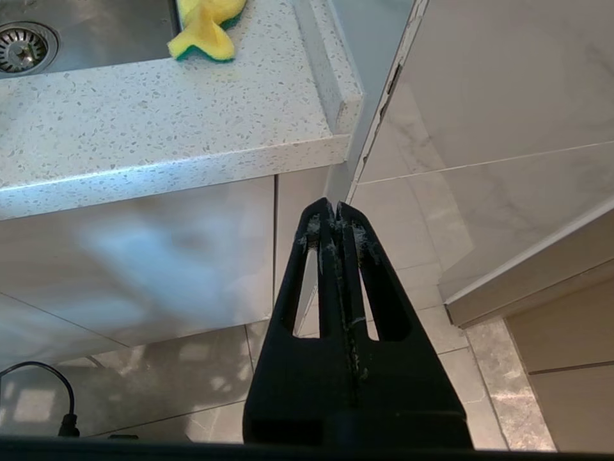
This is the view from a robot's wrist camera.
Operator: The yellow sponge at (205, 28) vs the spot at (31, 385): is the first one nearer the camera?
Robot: yes
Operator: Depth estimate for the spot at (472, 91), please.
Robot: 0.27 metres
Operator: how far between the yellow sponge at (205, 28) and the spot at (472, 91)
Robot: 0.20 metres
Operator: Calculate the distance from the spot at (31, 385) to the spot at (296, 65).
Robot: 0.97 metres
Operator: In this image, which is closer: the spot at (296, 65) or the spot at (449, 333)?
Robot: the spot at (296, 65)
